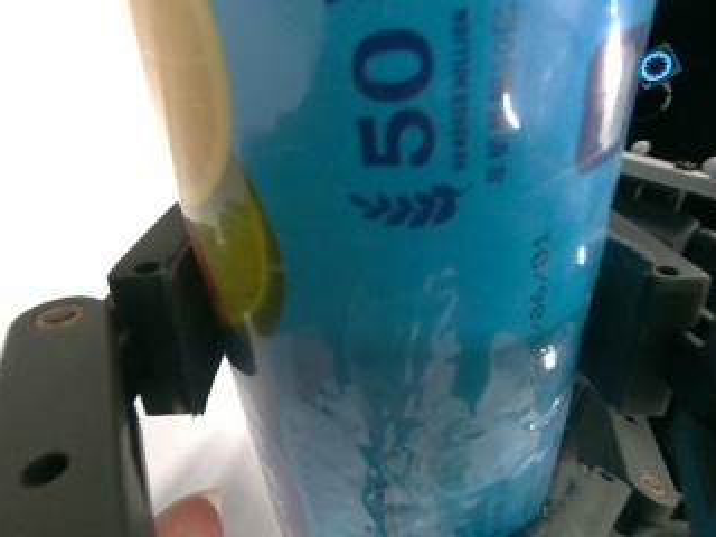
Q: Calculate the distance from pixel <211, 410> to the tube at <412, 278>. Give it in centimeters.
A: 19.4
Q: Could you estimate how much farther pixel <115, 106> is from the camera than pixel <211, 410> in centimeters?
A: 4.6
Q: Checking: how far is the tube at <412, 278> from my camera right now in centimeters?
A: 6.3
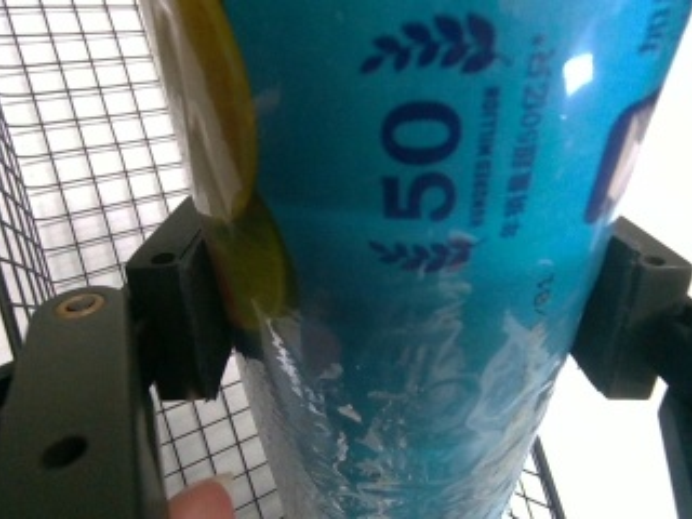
Q: Calculate the distance from the tube at <424, 217> to pixel <184, 135>. Give it in centimeters.
A: 3.6
Q: Checking: how far is the tube at <424, 217> from my camera right now in centimeters?
A: 5.8
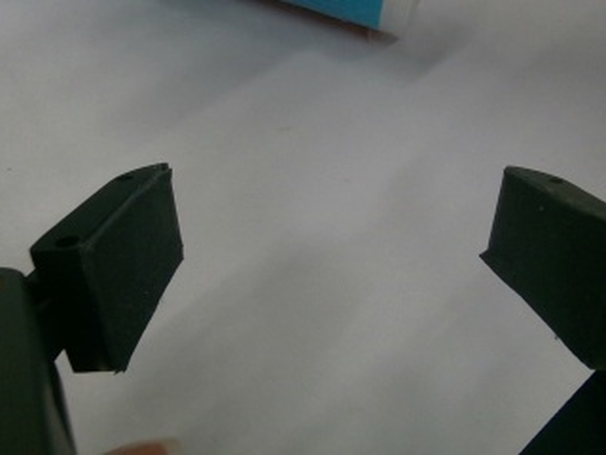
Q: Calculate the distance from pixel <226, 101> to pixel <552, 226>. Give it in centimeters.
A: 12.1
Q: Checking: how far is pixel <35, 107> from my camera right now in centimeters?
A: 15.3
